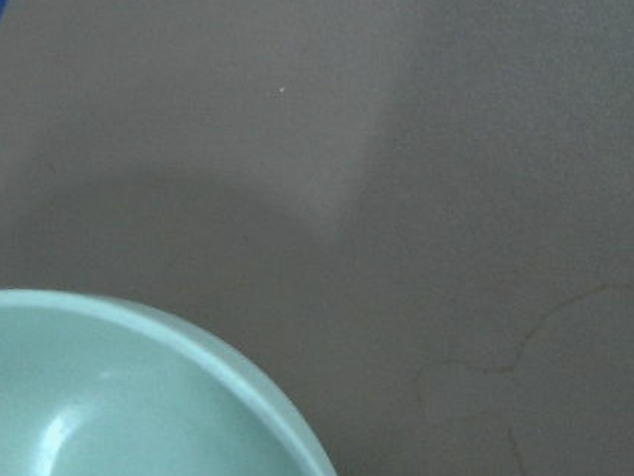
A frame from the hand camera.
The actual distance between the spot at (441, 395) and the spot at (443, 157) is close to 0.062 metres.
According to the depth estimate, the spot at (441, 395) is 0.183 metres from the camera.
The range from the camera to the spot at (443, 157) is 0.181 metres.
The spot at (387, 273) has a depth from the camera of 0.184 metres.
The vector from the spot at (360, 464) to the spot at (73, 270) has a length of 0.097 metres.
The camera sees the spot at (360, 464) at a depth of 0.188 metres.
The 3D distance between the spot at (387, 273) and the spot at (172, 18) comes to 0.092 metres.
